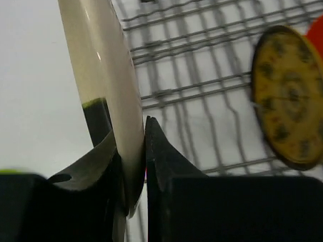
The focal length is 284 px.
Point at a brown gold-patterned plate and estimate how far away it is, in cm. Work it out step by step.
Pixel: (290, 97)
Edge pixels: (269, 27), (315, 166)
Apparent span = √((315 − 269)² + (166 − 27)²) = 146 px
True span ≈ 14.6 cm
Depth = focal length × true span ÷ apparent span = 284 × 14.6 ÷ 146 = 28.4 cm
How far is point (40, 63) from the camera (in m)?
0.475
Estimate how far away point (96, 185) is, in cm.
6.3
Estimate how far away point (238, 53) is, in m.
0.397
